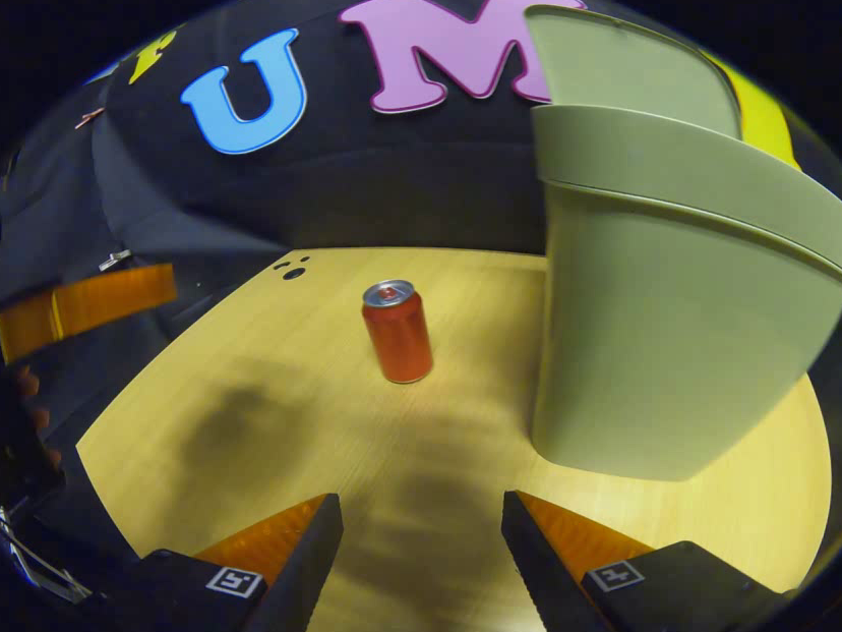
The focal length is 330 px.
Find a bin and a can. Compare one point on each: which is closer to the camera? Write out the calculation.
Bin: pixel (670, 324), depth ≈ 11.8 cm
Can: pixel (398, 331), depth ≈ 31.8 cm
Compare the depths: 11.8 < 31.8
Closer: bin
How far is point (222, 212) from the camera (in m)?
0.66
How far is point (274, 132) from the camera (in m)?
0.41
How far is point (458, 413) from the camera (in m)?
0.32
